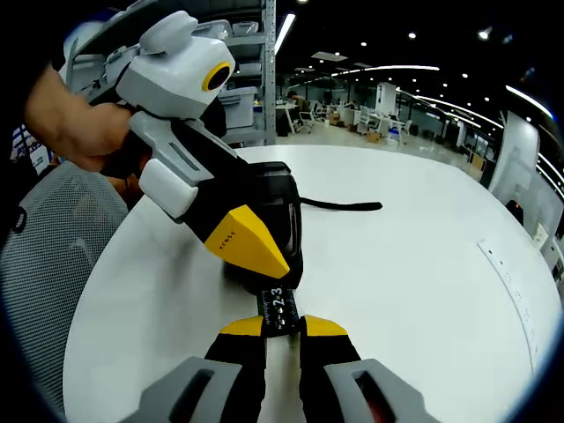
Input: Range to the spot at pixel (386, 255)? Round it. Tell me briefly.
Output: Looks like 0.18 m.
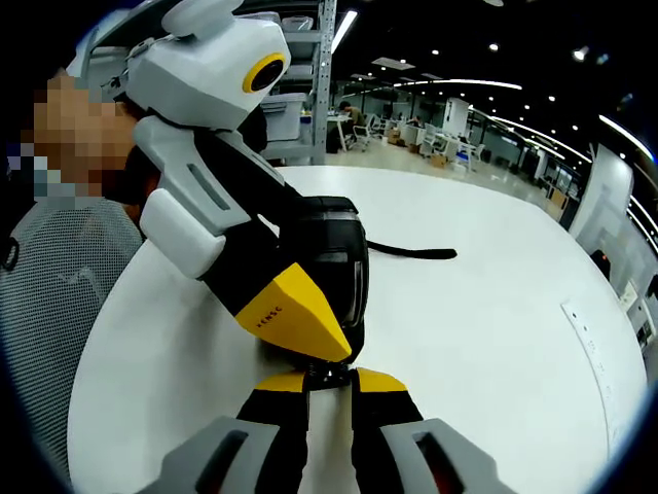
Input: Range to the spot at pixel (177, 377)? Round it. Tell me briefly.
Output: Looks like 0.11 m.
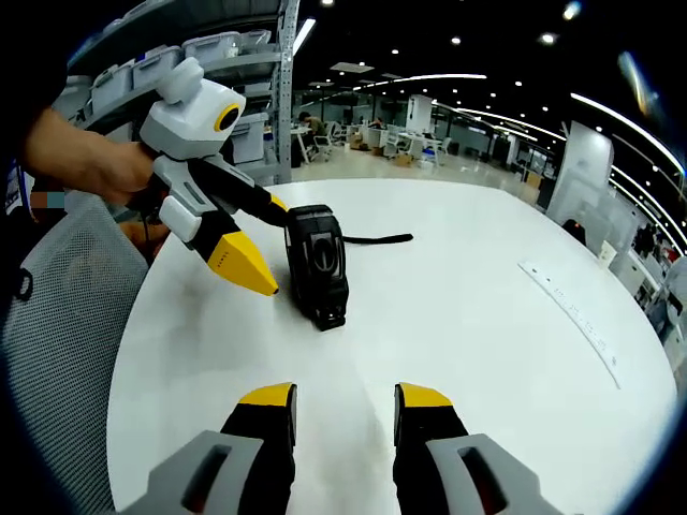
Input: Range to the spot at pixel (450, 104)? Round it. Tell me briefly.
Output: Looks like 4.53 m.
